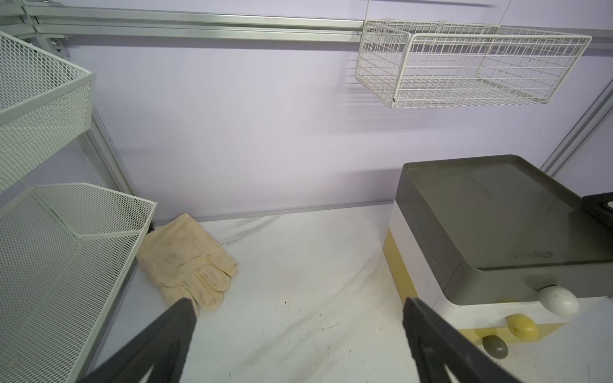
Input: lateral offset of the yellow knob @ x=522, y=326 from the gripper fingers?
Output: Right: 28.7 cm
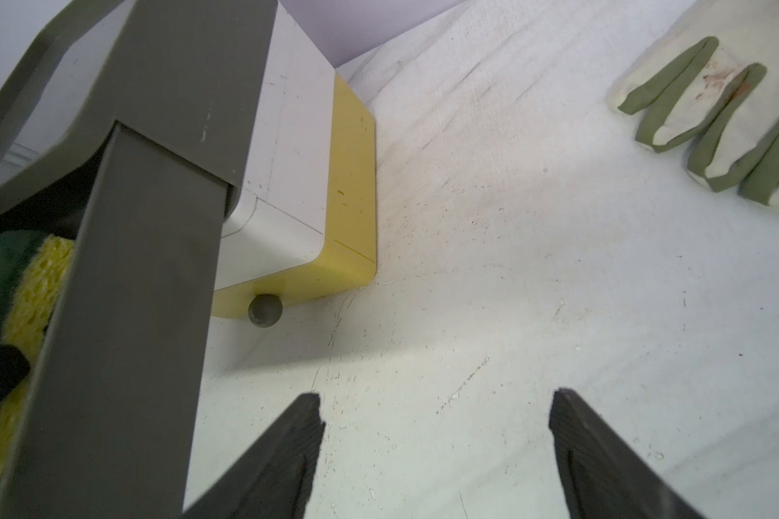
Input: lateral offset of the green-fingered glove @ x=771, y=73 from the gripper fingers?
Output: Right: 23.3 cm
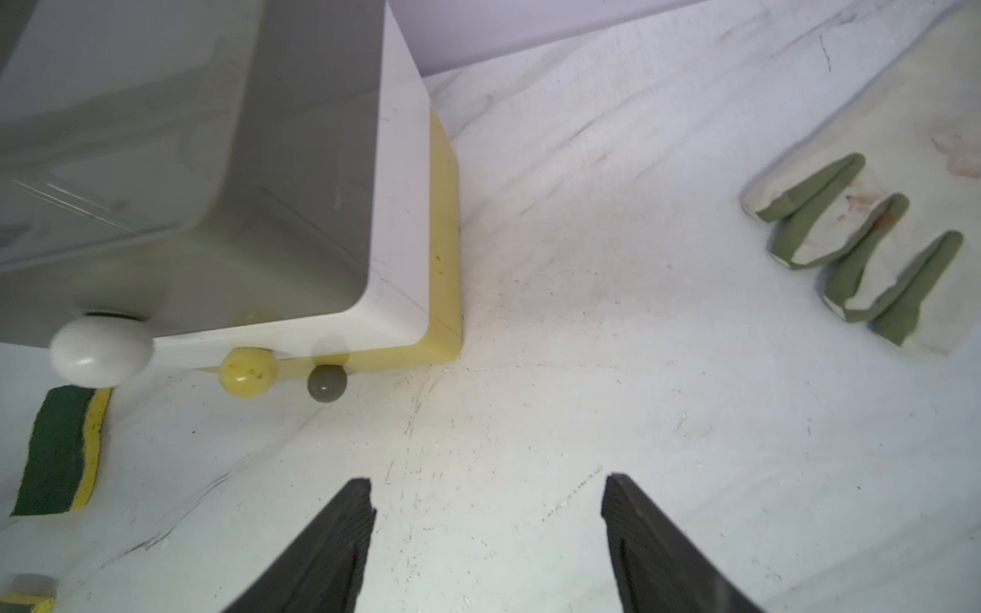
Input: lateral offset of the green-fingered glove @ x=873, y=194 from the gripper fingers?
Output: Right: 27.4 cm
